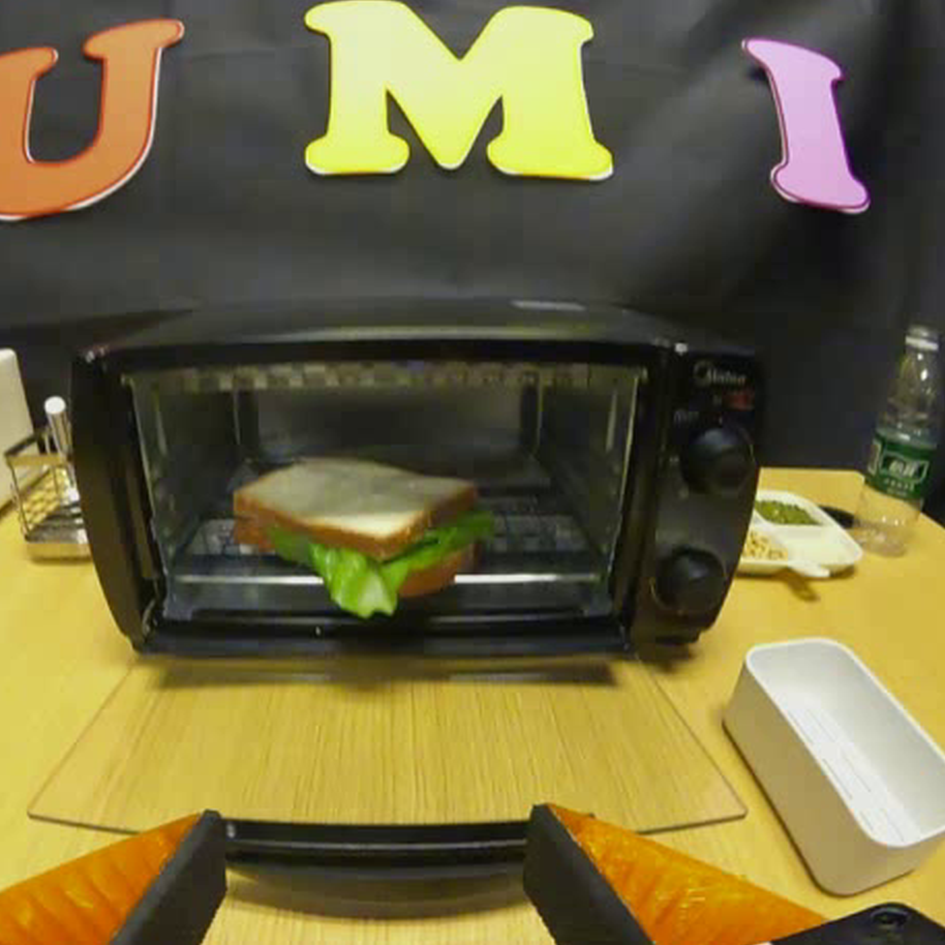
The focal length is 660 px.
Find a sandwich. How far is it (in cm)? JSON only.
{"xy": [377, 524], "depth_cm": 32.4}
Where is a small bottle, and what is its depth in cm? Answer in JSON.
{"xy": [910, 416], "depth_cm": 38.6}
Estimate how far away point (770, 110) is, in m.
0.51
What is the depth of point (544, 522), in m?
0.40
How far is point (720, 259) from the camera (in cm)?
59.7
